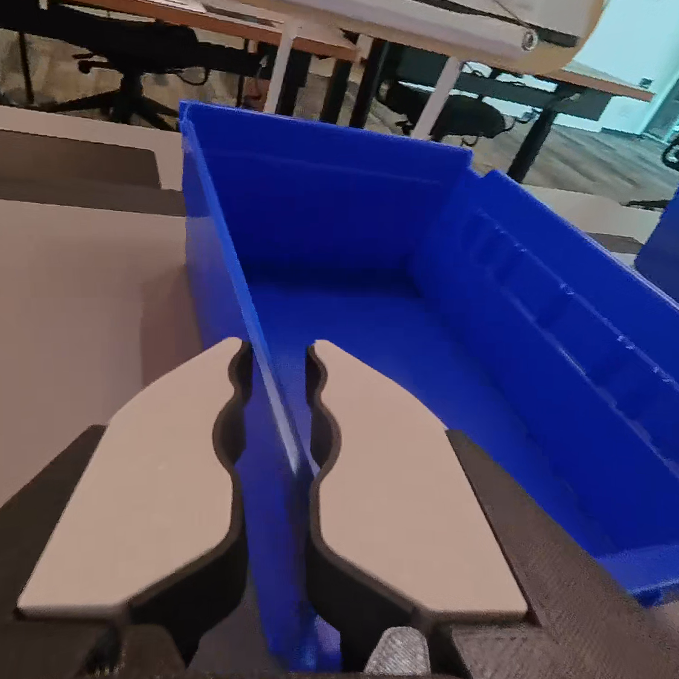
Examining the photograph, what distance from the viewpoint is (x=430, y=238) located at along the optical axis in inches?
15.74

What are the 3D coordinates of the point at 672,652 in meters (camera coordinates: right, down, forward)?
(0.140, 0.137, 0.217)

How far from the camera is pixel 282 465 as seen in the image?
12.4cm

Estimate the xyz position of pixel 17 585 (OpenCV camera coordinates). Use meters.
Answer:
(-0.043, 0.033, 0.057)

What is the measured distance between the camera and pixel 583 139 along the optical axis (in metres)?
5.456

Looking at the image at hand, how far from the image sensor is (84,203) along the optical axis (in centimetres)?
36.8

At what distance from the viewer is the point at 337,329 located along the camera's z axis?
33.2 cm

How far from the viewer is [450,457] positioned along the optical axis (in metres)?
0.090

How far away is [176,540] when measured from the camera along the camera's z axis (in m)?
0.066

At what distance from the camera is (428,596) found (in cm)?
6.4

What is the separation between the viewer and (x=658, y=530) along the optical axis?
239 millimetres

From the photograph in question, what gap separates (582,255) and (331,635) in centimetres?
25.2

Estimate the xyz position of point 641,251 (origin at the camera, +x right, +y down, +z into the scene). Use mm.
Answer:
(328, -91, 601)
